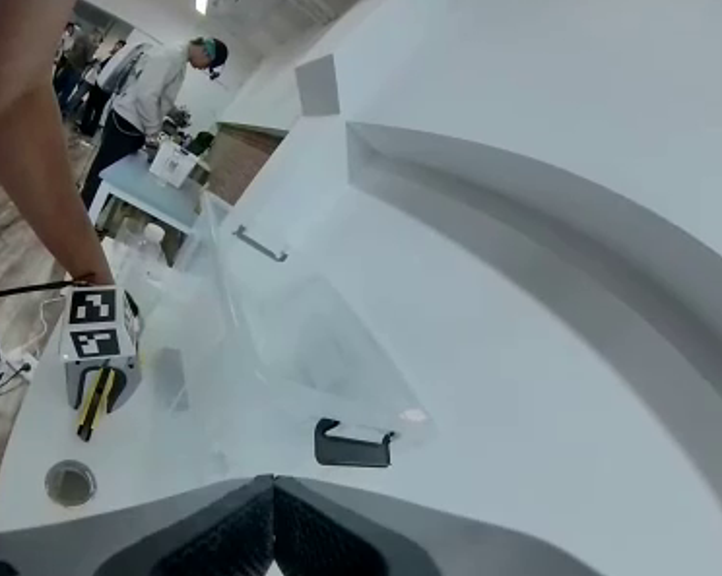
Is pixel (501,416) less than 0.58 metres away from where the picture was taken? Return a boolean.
true

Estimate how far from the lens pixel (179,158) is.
approx. 1.405 metres

